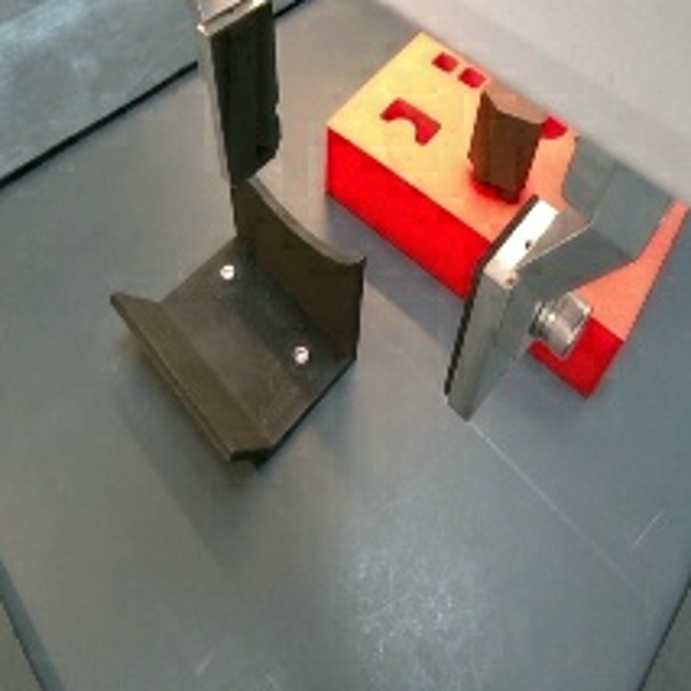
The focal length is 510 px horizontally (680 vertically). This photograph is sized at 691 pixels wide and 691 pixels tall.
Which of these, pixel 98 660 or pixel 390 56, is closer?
pixel 98 660

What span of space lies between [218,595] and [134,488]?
0.239ft

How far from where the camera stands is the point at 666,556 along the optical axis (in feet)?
0.968

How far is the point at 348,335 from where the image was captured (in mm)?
325

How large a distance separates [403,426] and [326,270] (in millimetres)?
89

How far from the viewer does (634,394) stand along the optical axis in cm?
34.3

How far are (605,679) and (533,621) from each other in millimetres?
39

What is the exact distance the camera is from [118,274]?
368 mm

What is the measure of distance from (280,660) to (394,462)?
10.8 cm

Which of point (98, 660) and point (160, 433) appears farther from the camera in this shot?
point (160, 433)

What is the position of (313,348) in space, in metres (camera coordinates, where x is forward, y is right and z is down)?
(0.338, -0.022, 0.002)

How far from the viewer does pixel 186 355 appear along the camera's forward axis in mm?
318

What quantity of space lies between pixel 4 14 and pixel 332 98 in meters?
0.276

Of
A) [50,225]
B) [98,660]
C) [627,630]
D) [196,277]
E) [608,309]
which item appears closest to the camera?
[98,660]

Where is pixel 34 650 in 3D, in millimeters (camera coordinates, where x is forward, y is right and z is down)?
(254, -163, 120)

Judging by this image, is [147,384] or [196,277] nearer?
[147,384]

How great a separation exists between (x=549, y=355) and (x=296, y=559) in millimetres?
195

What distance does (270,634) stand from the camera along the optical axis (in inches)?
10.42

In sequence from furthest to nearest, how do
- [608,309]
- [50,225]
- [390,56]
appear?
[390,56] → [50,225] → [608,309]

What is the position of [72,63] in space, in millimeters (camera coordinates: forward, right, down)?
(426, -235, -183)

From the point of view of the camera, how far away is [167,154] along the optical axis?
0.429 m

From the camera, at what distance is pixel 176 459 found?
0.306 meters

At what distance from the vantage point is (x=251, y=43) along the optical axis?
14.9 centimetres
